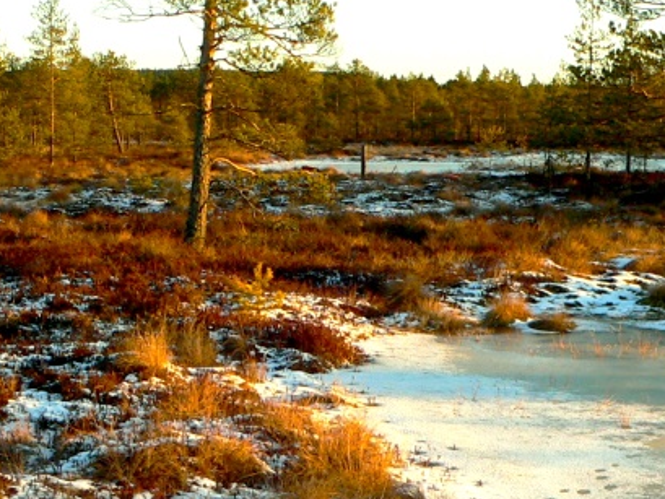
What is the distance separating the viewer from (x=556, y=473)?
9.07 meters

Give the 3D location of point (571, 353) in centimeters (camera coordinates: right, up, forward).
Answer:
(306, -135, 1455)

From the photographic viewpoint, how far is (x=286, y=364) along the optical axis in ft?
42.9

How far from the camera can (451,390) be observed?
12139 millimetres

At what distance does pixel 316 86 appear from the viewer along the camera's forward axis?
20.5 m

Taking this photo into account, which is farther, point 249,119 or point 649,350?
point 249,119

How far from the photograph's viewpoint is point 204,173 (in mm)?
21285

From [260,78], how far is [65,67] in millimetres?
40486

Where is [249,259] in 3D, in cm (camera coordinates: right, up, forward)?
(-147, -19, 1999)

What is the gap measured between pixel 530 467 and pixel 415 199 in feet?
96.8

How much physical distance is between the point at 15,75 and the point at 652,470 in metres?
57.6

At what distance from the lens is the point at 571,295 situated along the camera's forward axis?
62.4ft

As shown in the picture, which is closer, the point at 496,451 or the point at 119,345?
the point at 496,451

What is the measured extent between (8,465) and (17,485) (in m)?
0.61

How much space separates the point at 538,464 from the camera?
9344 mm

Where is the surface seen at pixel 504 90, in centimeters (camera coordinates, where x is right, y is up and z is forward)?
(1105, 1009, 7511)

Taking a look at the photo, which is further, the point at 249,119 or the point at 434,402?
the point at 249,119

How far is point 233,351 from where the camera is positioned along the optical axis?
13.4 meters

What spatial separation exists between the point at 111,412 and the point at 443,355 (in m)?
5.35

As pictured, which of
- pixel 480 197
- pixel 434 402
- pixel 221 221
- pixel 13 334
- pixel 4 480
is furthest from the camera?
pixel 480 197

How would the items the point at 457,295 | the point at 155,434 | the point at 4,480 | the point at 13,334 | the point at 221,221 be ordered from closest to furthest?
1. the point at 4,480
2. the point at 155,434
3. the point at 13,334
4. the point at 457,295
5. the point at 221,221

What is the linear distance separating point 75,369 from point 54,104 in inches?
1910

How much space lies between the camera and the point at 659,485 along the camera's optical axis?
342 inches
